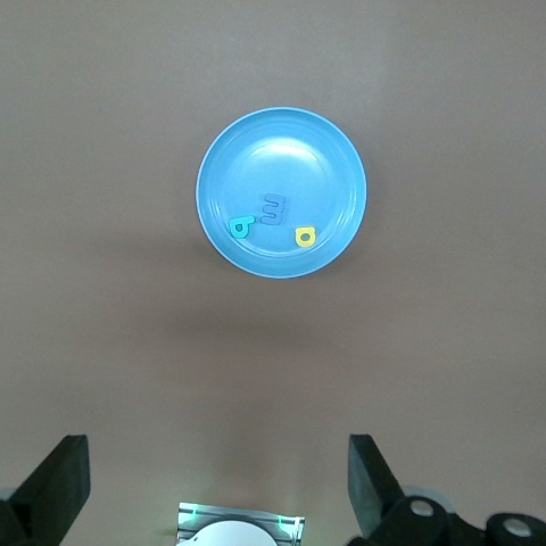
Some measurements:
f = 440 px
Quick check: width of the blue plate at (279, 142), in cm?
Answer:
Just about 19.9 cm.
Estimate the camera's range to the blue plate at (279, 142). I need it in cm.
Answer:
It's roughly 51.3 cm from the lens.
